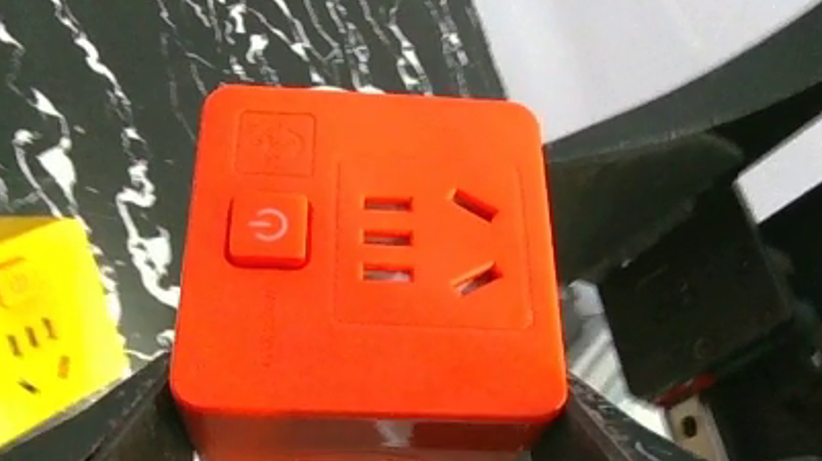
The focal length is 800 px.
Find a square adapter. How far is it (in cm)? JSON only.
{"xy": [370, 347], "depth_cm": 11.8}
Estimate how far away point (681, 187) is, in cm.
19.6
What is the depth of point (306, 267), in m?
0.123
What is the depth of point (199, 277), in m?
0.121
